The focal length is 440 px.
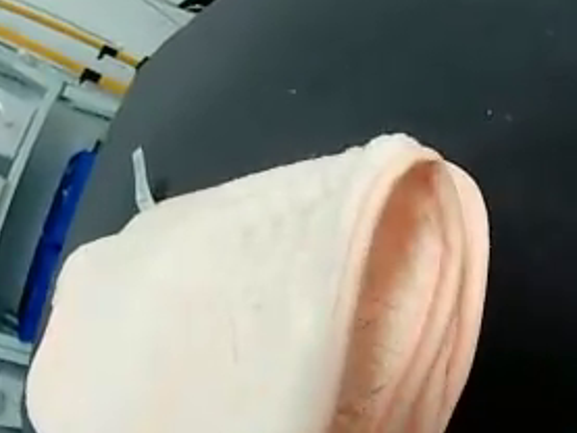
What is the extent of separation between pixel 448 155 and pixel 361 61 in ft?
0.259

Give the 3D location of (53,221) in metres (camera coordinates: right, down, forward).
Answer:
(-1.025, -0.023, 1.733)

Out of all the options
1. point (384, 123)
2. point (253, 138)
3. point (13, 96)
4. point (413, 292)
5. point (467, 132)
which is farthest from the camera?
point (13, 96)

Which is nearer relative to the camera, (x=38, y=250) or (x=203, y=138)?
(x=203, y=138)

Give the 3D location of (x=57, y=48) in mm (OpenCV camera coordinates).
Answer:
(-1061, -840, 1754)

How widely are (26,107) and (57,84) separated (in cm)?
16.7

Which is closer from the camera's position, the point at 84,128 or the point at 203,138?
the point at 203,138

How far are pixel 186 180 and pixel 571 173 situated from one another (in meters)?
0.248

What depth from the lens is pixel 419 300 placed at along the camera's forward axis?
0.283 ft

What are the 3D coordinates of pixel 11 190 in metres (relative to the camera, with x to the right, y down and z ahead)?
(-1.171, -0.172, 1.611)

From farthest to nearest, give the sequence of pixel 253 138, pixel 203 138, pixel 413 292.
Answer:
pixel 203 138 > pixel 253 138 > pixel 413 292

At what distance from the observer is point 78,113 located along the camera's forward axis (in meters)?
1.933

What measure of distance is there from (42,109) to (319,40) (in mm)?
1832

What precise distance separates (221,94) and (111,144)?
0.384 metres

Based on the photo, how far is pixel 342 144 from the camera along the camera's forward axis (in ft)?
0.567

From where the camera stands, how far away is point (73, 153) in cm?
196.9

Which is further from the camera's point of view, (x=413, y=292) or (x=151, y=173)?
(x=151, y=173)

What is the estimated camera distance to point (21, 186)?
1.856 m

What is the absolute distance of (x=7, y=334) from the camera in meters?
1.682

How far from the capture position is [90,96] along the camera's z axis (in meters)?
1.819

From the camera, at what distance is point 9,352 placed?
1654 mm

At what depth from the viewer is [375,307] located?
87 millimetres

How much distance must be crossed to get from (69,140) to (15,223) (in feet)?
1.573
